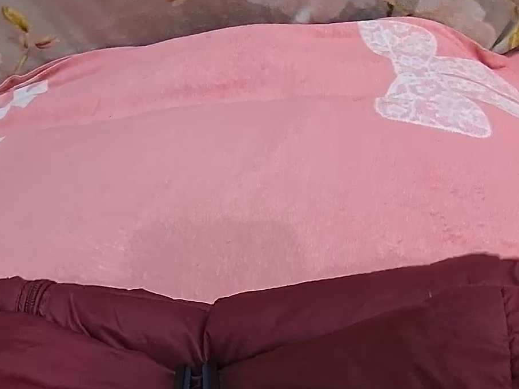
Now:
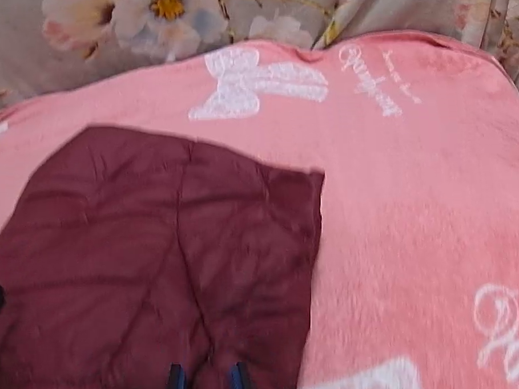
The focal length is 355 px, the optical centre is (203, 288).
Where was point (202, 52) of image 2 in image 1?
[349, 18]
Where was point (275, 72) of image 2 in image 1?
[470, 72]
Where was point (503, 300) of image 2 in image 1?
out of view
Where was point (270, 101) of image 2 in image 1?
[500, 118]
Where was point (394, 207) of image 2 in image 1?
out of view
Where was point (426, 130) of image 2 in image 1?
out of view
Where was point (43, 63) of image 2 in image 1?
[108, 0]
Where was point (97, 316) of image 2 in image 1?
out of view
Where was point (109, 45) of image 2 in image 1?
out of view
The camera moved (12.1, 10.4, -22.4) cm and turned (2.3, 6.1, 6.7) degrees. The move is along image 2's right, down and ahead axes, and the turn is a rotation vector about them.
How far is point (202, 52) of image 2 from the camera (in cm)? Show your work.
Same point in image 1: (349, 18)
Lens distortion: too large to triangulate
Depth ≈ 61.2 cm
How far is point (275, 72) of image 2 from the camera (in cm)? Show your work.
Same point in image 1: (470, 72)
Lens distortion: too large to triangulate
Depth ≈ 52.5 cm
